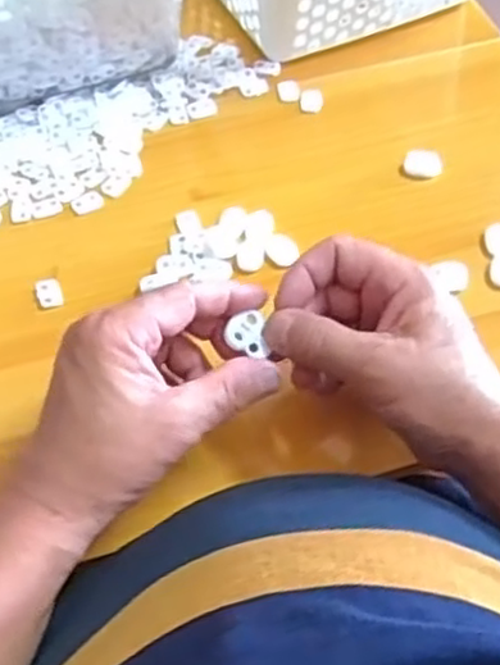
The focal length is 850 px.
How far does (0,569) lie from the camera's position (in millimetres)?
336

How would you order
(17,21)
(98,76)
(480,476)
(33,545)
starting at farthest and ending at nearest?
1. (98,76)
2. (17,21)
3. (480,476)
4. (33,545)

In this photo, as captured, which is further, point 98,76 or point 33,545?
point 98,76

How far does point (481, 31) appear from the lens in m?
0.663

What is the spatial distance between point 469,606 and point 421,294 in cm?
15.3

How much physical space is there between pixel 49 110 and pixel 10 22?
0.069 metres

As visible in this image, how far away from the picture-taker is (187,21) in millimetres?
646

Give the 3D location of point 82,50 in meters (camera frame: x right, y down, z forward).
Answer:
(-0.110, -0.185, 0.555)

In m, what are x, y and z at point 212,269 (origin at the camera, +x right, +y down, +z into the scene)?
(-0.023, -0.037, 0.501)

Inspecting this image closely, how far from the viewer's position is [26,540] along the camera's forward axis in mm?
341

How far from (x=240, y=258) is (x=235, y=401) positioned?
0.484 ft

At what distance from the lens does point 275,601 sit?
0.291 meters

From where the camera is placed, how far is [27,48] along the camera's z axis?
1.764 ft

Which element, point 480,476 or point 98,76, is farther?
point 98,76

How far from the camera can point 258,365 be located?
392 mm

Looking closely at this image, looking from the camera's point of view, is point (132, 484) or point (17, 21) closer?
point (132, 484)

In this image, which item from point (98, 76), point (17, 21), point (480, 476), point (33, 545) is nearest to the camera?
point (33, 545)

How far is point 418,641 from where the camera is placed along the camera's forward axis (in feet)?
0.851

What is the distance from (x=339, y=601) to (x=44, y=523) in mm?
130

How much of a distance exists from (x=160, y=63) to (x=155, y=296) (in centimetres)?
26.3

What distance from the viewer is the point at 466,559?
0.320 meters

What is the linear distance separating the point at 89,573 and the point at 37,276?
192 mm

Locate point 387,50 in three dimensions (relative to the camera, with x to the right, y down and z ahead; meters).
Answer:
(0.101, -0.208, 0.632)
